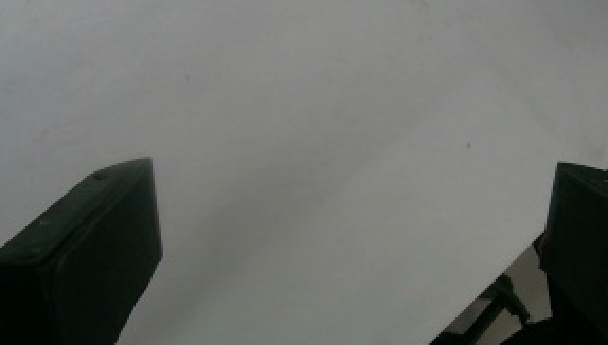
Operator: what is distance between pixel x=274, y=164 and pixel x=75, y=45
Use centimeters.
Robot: ~9.0 cm
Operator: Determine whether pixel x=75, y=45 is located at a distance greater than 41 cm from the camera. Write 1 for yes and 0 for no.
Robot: 0
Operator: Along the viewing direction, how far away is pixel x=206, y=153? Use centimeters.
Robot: ~18.4 cm
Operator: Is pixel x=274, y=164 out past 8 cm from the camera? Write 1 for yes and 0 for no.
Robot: 1
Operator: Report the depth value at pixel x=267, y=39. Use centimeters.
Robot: ~18.7 cm
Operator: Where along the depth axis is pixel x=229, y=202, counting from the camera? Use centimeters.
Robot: ~18.6 cm
